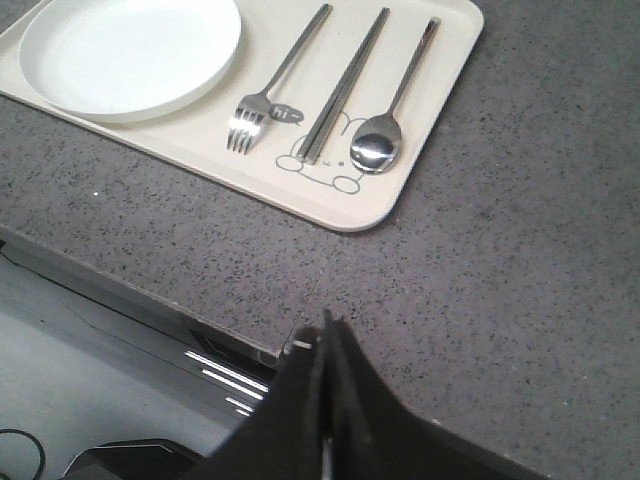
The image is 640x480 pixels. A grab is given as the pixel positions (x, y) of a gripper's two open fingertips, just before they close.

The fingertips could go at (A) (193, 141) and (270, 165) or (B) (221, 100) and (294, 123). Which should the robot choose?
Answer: B

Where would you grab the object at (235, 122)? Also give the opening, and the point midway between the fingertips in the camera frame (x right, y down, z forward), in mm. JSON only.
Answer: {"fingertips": [[233, 103], [283, 120]], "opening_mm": 45, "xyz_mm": [-47, -93, 392]}

